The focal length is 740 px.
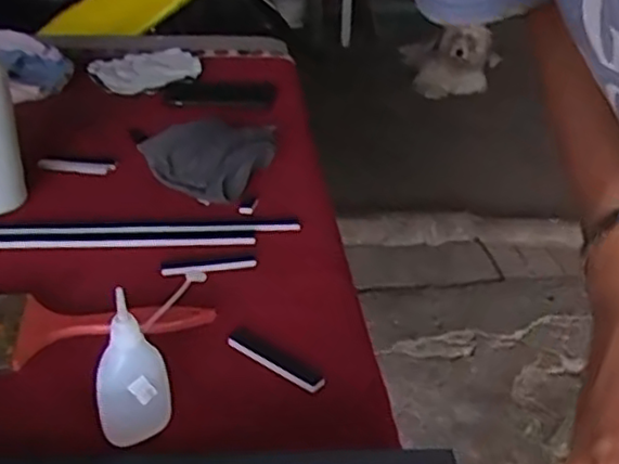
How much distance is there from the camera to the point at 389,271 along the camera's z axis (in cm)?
199.4

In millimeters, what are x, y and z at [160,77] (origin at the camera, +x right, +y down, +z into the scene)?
(-219, -228, 1087)

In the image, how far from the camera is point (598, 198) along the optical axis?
348mm

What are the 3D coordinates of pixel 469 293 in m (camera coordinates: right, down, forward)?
(0.429, 0.164, 1.998)

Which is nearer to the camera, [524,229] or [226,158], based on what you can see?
[226,158]

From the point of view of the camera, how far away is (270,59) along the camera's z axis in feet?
3.919

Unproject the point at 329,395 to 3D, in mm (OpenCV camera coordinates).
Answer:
(14, 114, 517)

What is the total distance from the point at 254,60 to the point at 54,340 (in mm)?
740

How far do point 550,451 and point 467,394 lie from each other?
22.4cm

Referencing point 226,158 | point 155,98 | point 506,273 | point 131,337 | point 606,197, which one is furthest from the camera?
point 506,273

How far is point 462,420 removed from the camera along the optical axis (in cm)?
157.6

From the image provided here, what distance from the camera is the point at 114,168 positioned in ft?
2.749

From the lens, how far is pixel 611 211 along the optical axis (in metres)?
0.339

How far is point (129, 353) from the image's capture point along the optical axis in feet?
1.444

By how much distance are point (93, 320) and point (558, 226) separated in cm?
198.4

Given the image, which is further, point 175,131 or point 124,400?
point 175,131

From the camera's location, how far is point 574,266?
7.351 ft

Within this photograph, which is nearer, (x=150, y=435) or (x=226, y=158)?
(x=150, y=435)

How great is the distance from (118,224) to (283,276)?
0.599ft

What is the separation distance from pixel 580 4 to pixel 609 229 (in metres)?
0.101

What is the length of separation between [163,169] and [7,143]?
0.188 m

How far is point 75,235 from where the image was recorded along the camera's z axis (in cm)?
69.2

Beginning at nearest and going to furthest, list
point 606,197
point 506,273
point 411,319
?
point 606,197, point 411,319, point 506,273
